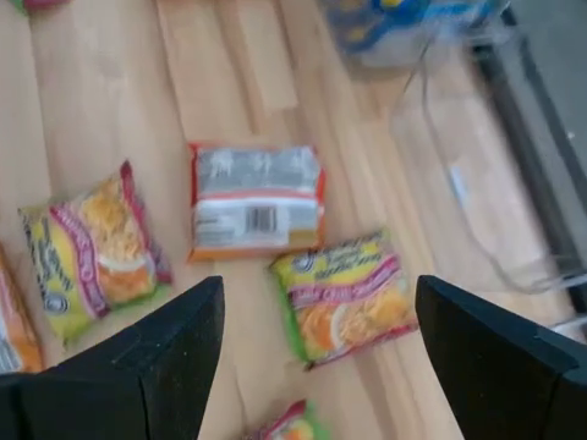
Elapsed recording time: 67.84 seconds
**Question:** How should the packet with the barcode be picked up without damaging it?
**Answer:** Grip it gently by its opposite sides and avoid squeezing hard, so the wrapper and its contents aren't crushed.

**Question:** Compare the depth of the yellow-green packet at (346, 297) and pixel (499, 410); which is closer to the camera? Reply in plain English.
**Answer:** Pixel (499, 410) is the nearer one.

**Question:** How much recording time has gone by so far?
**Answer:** So far, 67.84 seconds of recording time have gone by.

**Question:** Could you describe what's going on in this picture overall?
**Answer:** Several small, colorful snack-like packets are scattered across a light wooden surface, seen from above. Two dark gripper fingers reach in from the bottom edge. A clear plastic container and something blue and shiny sit toward the upper right.

